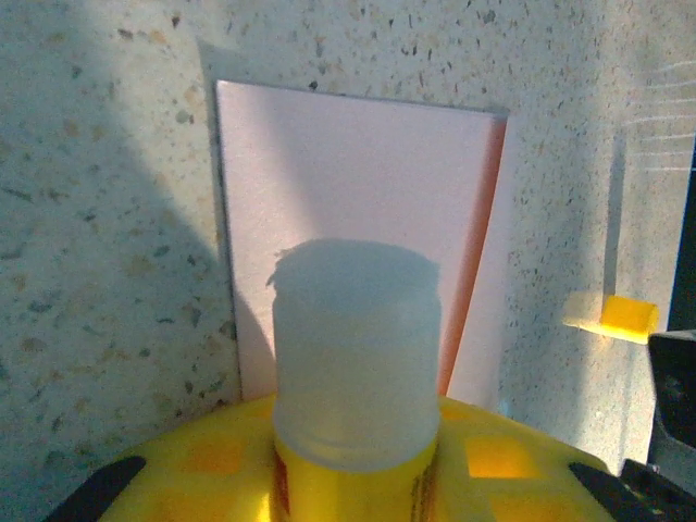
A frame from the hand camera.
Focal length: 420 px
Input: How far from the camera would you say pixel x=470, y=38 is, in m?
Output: Approx. 0.124 m
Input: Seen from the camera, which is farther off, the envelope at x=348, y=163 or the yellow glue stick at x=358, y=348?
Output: The envelope
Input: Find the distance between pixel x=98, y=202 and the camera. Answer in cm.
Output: Approx. 6.4 cm
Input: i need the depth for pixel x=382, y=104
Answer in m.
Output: Approx. 0.103 m
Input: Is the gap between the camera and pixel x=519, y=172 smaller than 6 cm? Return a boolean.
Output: False
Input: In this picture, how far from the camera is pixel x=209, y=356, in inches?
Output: Approx. 3.2 in
